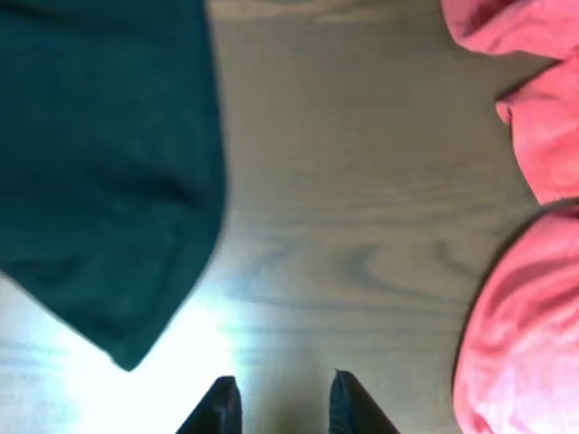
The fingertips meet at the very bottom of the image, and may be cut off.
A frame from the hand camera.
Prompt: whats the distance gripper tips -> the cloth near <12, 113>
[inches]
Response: 15

